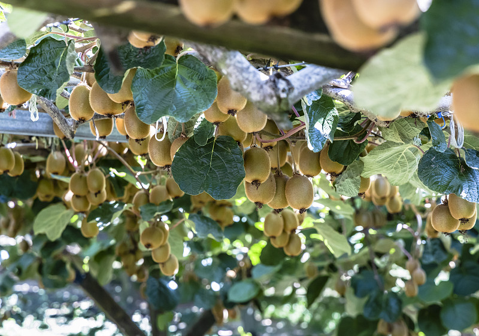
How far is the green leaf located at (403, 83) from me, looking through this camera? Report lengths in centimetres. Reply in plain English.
The green leaf located at (403, 83) sits about 89.3 cm away.
